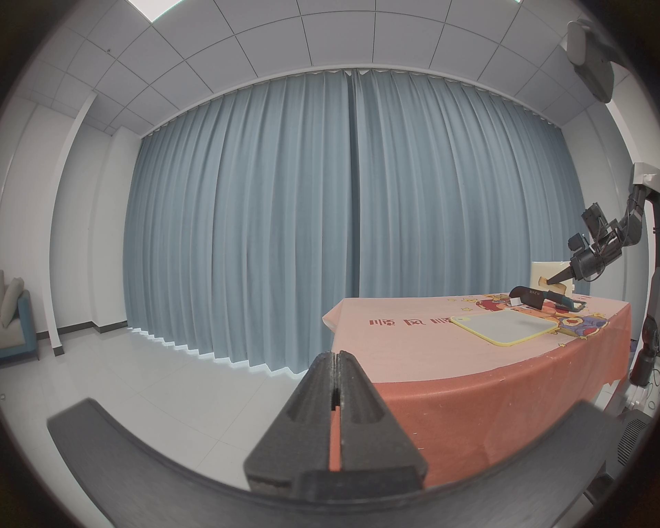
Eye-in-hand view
1. Estimate the camera's range to the spot at (320, 103). Use cm.
126 cm or so.
2. Need depth of the spot at (210, 386) from the camera. Use cm.
Somewhere near 95 cm.
3. Find the real distance, not the image one, between the spot at (459, 342) and the spot at (210, 386). Use cm.
~145 cm
